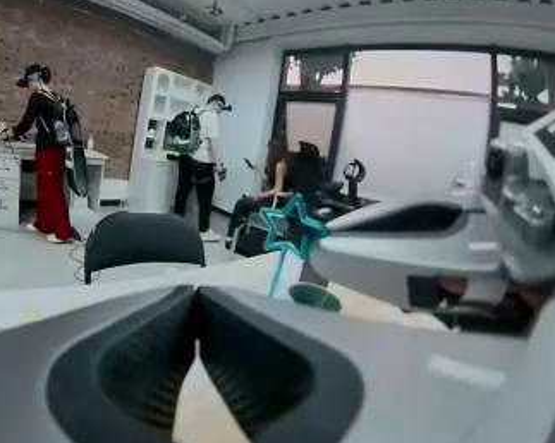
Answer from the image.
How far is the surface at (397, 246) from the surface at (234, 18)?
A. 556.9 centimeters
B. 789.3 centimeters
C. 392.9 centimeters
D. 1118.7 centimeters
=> C
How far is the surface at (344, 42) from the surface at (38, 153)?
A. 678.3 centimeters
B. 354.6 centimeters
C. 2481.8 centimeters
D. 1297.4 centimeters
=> B
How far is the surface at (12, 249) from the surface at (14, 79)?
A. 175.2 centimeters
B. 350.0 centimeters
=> A
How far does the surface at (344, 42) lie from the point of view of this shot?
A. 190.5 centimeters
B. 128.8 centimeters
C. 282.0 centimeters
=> C
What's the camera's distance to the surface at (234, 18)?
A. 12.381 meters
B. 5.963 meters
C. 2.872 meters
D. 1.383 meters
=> C
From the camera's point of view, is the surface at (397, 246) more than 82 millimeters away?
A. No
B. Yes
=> B
